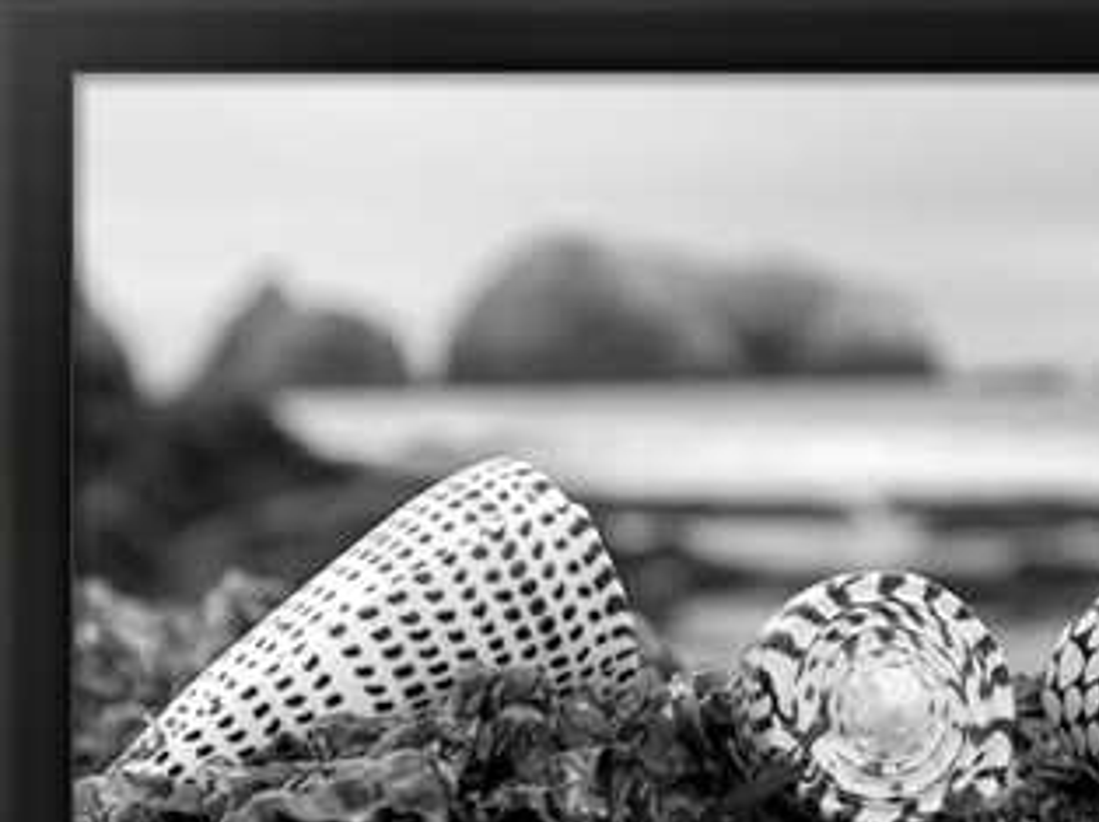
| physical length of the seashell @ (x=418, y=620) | 8 centimeters. |
